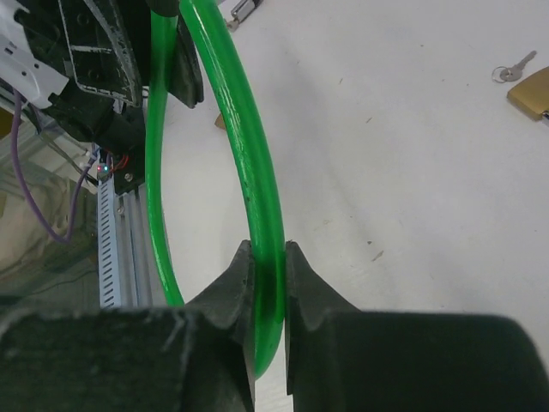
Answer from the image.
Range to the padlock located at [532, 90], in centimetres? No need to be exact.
32 centimetres
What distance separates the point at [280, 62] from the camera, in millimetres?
509 millimetres
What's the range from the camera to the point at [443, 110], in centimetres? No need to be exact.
36 centimetres
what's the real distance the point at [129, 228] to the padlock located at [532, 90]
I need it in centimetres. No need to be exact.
52 centimetres
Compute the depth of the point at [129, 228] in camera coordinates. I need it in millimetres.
499 millimetres
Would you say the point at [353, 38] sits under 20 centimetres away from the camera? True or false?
false
